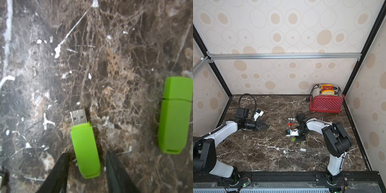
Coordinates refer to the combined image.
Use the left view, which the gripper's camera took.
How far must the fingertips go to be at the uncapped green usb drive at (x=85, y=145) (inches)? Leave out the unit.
0.6
